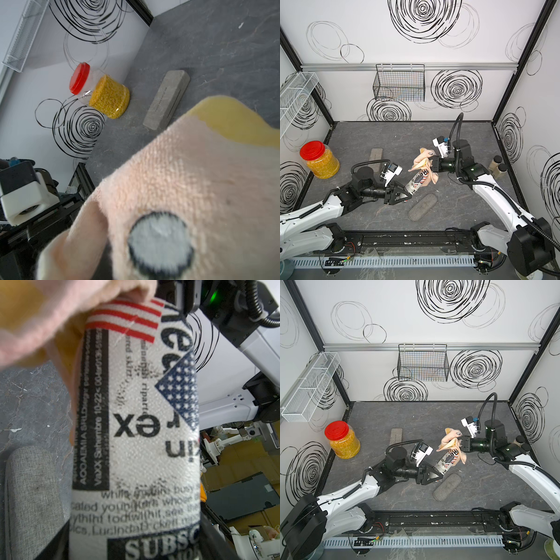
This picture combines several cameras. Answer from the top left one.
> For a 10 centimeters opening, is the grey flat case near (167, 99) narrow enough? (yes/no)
Yes
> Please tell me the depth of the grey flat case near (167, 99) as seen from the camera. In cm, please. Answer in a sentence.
The distance from the camera to the grey flat case near (167, 99) is 40.8 centimeters.
